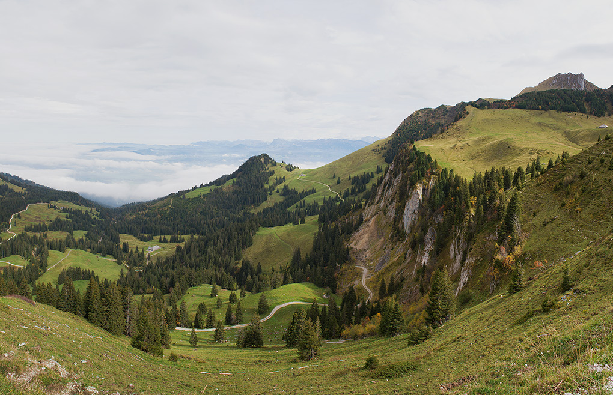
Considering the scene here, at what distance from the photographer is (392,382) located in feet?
82.0

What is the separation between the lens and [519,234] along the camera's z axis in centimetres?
5575

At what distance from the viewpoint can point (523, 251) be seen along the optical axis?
52.2 metres

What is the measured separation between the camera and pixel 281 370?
45.9 m

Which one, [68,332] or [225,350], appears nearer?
[68,332]

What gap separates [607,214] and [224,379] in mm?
63094

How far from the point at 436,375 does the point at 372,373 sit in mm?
7240

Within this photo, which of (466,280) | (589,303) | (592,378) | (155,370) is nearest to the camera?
(592,378)

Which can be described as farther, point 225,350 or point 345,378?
point 225,350

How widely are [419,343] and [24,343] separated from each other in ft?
147

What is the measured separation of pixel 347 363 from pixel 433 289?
2144cm

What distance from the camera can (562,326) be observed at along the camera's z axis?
1892 centimetres

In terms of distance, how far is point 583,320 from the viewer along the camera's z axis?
1816 centimetres

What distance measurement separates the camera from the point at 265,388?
33531 millimetres

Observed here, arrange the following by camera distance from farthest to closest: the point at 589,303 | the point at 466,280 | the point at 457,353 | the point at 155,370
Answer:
the point at 466,280, the point at 155,370, the point at 457,353, the point at 589,303

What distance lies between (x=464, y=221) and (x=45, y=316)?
91.0 meters

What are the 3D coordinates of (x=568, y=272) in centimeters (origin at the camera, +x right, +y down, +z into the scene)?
(2803, 806, 3039)

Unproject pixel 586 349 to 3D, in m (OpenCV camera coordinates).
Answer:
(11.82, 6.42, 11.99)

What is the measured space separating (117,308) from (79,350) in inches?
1664

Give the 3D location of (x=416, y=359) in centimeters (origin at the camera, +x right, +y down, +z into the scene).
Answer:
(1178, 1737, 3039)

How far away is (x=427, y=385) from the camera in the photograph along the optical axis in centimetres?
2166

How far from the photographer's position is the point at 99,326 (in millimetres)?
63156

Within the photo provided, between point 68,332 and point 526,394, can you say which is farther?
point 68,332
